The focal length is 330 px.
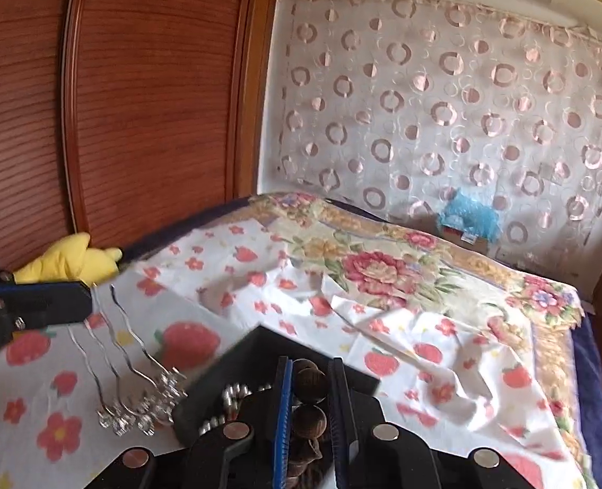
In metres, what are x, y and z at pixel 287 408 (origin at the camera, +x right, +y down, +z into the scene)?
(-0.004, 0.047, 0.086)

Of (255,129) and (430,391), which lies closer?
(430,391)

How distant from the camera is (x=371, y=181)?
2054 mm

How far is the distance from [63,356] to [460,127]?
6.553 ft

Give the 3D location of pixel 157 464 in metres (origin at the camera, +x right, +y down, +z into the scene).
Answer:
(-0.037, 0.053, 0.062)

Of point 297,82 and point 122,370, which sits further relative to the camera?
point 297,82

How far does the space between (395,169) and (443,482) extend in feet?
6.691

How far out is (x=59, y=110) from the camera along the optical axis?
25.65 inches

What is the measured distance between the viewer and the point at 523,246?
1638 mm

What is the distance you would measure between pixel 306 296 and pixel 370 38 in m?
1.699

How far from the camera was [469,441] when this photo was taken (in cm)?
24.5

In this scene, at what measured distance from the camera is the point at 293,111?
7.011 feet

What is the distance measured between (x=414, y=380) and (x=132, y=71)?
1.120 m

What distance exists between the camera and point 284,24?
1908mm

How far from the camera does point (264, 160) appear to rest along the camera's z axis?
2384mm

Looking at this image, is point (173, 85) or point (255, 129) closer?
point (173, 85)

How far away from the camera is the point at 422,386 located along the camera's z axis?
61.5 cm
